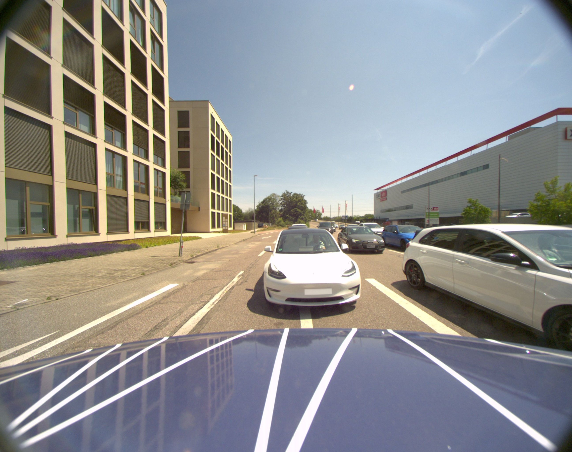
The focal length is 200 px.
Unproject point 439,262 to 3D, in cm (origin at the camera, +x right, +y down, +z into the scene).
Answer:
(283, 63, 373)

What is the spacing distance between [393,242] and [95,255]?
16.2 m

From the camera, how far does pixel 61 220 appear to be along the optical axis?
12.2m

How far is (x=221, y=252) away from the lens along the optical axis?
13528 millimetres

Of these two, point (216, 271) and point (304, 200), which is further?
point (304, 200)

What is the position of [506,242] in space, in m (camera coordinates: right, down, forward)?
(3.25, 0.20, 2.97)

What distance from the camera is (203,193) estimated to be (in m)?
35.1

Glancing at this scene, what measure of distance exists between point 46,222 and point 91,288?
1068cm

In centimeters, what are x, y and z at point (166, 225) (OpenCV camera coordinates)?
(-1367, -30, 2274)

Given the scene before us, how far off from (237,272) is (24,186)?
1332 centimetres

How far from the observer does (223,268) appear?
8441mm

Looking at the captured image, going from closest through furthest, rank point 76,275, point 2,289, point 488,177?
point 2,289 → point 76,275 → point 488,177

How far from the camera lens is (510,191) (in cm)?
6136

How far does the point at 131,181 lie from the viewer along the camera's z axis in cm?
1770

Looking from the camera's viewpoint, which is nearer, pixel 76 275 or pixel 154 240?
pixel 76 275

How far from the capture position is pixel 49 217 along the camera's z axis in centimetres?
1186

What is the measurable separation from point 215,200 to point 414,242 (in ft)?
123

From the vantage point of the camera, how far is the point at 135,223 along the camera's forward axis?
744 inches

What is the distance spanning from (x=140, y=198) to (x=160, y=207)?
121 inches

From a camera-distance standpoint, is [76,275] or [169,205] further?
[169,205]

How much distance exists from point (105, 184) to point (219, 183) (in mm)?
25521

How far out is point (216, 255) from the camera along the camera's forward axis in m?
12.4

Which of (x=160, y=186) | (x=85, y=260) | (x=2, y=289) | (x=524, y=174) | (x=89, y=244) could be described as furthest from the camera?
(x=524, y=174)
